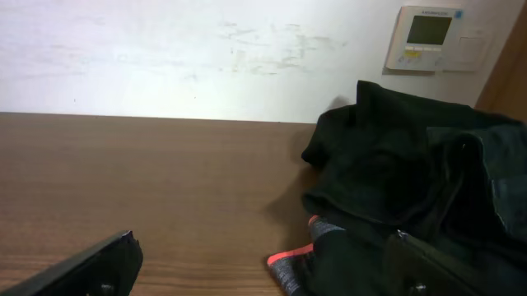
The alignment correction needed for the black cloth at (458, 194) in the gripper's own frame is 17 cm to the right and 6 cm down.
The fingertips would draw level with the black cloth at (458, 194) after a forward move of 12 cm.
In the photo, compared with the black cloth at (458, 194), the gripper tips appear lower.
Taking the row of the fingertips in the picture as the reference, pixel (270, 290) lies below it.
